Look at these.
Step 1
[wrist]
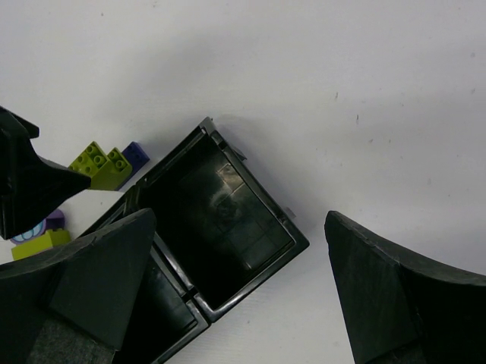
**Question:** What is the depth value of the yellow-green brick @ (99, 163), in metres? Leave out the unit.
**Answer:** 0.325

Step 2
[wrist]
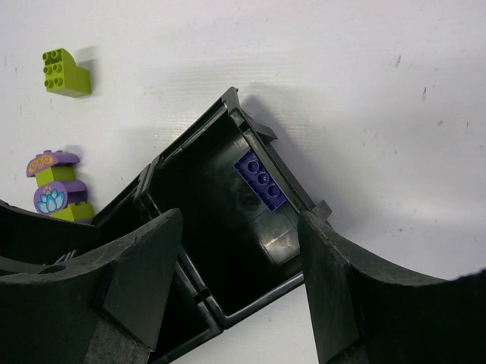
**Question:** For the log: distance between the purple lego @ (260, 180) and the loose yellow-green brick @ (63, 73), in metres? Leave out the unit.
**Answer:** 0.270

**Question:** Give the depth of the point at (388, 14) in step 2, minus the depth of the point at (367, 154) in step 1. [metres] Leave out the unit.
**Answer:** -0.072

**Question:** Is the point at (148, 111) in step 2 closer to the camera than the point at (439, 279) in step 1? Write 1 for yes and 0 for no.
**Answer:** 0

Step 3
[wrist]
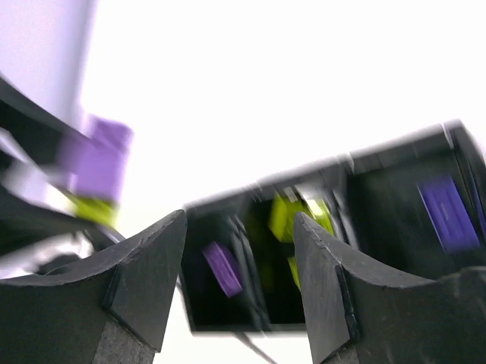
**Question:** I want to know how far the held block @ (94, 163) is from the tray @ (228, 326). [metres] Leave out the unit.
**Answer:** 0.266

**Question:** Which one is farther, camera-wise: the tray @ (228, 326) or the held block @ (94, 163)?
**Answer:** tray

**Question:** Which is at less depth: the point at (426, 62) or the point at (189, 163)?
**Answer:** point at (426, 62)

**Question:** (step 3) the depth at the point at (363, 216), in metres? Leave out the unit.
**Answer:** 0.321

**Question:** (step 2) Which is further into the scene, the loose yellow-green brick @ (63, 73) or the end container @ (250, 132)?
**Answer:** loose yellow-green brick

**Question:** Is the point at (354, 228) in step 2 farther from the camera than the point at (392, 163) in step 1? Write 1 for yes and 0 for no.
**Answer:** 0

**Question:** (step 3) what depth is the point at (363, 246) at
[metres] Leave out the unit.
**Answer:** 0.289

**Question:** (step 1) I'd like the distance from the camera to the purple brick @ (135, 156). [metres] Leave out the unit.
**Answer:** 0.378

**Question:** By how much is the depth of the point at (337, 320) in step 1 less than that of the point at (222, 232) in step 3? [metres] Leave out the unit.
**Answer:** 0.113

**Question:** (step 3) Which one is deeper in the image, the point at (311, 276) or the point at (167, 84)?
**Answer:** point at (167, 84)

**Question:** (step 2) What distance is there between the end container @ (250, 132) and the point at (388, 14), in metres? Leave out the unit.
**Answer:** 0.166

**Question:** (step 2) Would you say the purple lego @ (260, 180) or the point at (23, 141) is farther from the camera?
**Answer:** point at (23, 141)

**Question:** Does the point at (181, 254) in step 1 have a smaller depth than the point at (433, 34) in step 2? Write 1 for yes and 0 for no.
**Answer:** 0

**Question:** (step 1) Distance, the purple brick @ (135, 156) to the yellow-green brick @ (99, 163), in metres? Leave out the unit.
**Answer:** 0.058

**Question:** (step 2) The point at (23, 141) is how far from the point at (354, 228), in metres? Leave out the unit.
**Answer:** 0.470

